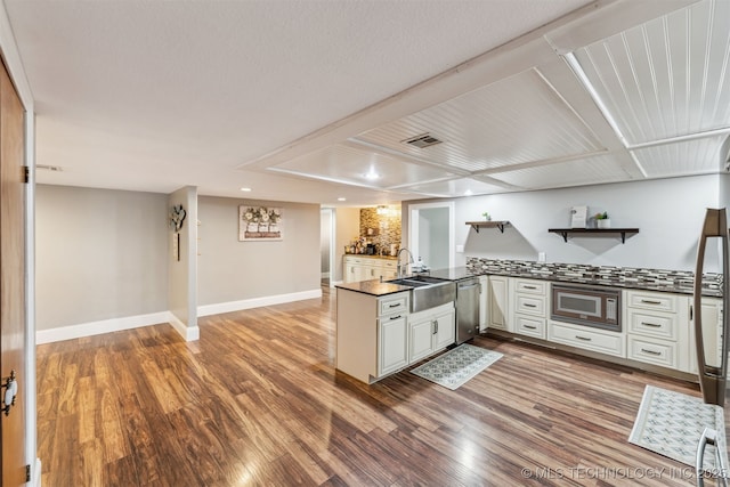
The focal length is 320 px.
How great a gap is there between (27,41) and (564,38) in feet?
6.36

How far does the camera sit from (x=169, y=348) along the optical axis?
4.10m

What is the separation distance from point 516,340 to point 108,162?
523 cm

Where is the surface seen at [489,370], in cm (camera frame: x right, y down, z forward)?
(135, 136, 339)

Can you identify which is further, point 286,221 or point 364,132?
point 286,221

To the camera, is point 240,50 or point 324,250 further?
point 324,250

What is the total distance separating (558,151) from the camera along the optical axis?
2688 millimetres

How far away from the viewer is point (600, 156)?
9.19 ft

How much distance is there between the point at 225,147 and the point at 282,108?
1.02 metres

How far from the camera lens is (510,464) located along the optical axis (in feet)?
6.60

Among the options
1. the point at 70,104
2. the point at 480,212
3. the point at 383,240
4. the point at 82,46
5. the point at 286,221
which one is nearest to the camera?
the point at 82,46

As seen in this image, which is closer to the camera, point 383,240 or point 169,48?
point 169,48

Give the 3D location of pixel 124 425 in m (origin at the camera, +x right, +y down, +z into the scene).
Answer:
(-1.86, 1.42, 2.45)

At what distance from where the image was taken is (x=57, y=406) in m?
2.71

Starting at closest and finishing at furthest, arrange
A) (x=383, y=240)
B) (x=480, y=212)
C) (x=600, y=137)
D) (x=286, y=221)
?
(x=600, y=137)
(x=480, y=212)
(x=286, y=221)
(x=383, y=240)

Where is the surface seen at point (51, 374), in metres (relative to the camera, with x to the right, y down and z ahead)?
(-3.31, 1.39, 3.33)

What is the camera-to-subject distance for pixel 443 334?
376 cm

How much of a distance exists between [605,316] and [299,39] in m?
4.23

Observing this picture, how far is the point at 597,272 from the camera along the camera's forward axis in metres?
4.20

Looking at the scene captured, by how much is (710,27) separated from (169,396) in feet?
13.5

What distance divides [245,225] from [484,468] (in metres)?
5.46

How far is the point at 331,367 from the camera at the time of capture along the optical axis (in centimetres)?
349

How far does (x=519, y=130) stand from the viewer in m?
2.20
